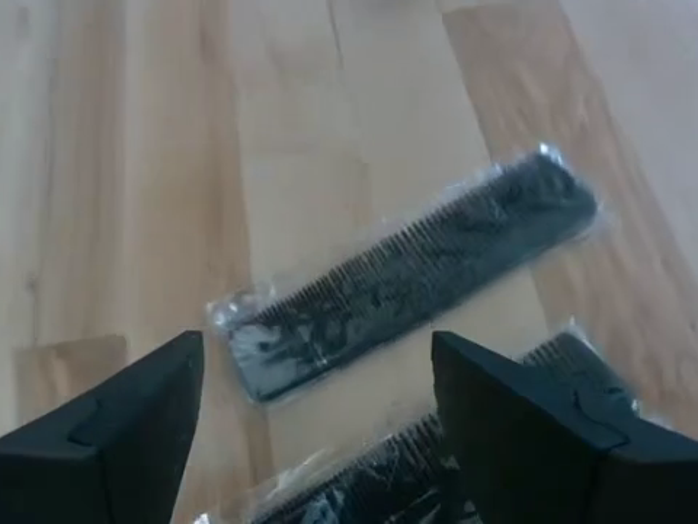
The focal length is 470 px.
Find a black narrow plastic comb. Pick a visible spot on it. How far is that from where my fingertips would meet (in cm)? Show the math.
Where the fingertips would meet: pixel (326, 349), depth ≈ 11.0 cm
Black narrow plastic comb: pixel (390, 288), depth ≈ 15.1 cm
Ahead = object depth − fingertip depth = 15.1 − 11.0 = 4.1 cm
Right of the fingertips ≈ 2.5 cm
Down from the fingertips ≈ -1.2 cm
Distance = √(ahead² + right² + down²) = √(4.1² + 2.5² + (-1.2)²) = 4.9 cm
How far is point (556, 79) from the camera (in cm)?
17.4
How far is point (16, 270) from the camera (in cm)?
17.0
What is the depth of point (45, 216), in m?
0.18
